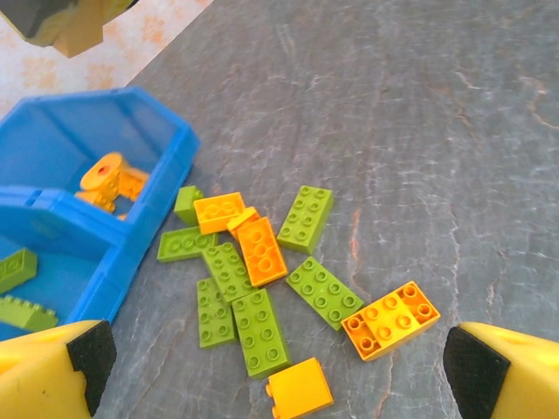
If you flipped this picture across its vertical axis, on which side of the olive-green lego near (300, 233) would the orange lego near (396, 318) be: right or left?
Left.
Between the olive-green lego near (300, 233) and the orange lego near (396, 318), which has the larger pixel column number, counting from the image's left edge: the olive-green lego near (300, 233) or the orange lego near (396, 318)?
The orange lego.
